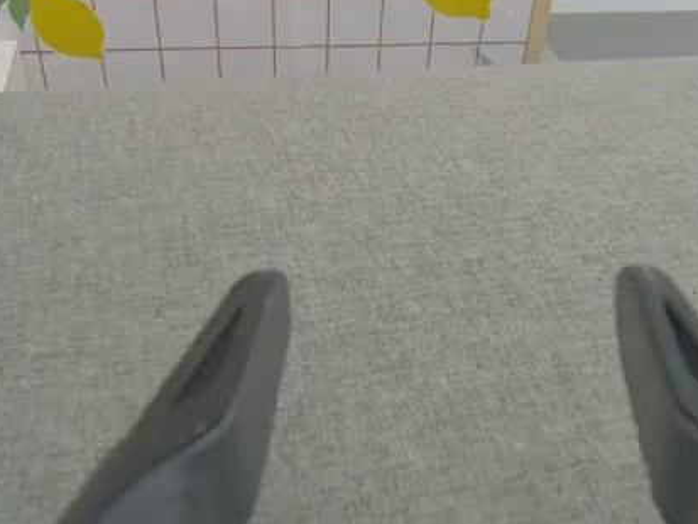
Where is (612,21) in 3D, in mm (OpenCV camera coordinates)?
(325, -299, 987)

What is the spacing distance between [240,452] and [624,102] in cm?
18.8

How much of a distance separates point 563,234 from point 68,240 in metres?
0.105

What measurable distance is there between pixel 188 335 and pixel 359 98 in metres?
0.104

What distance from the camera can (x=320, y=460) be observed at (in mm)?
130

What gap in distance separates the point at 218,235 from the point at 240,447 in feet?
0.308

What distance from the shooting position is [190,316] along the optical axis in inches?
6.11

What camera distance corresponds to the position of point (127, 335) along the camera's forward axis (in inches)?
5.96

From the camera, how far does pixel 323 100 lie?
0.231 m

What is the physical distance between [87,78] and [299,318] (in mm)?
636

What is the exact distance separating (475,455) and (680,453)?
5.5 cm

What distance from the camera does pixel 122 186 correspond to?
7.49 inches

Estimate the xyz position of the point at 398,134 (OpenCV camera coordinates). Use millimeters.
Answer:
(13, -34, 214)

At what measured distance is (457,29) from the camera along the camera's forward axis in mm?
758

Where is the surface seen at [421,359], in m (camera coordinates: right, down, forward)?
(0.013, 0.017, 0.148)

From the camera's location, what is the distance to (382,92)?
0.775ft

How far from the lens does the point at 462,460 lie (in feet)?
0.429

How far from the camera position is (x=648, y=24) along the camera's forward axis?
1000 millimetres
